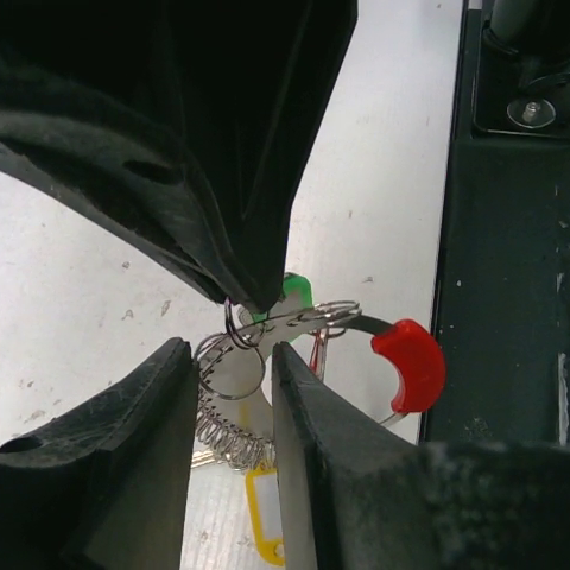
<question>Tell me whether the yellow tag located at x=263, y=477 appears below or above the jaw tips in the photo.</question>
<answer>The yellow tag located at x=263, y=477 appears below the jaw tips in the photo.</answer>
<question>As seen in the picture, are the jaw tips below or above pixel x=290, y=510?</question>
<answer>In the picture, the jaw tips are above pixel x=290, y=510.</answer>
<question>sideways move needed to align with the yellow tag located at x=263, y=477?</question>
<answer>0.5 in to the right, approximately.</answer>
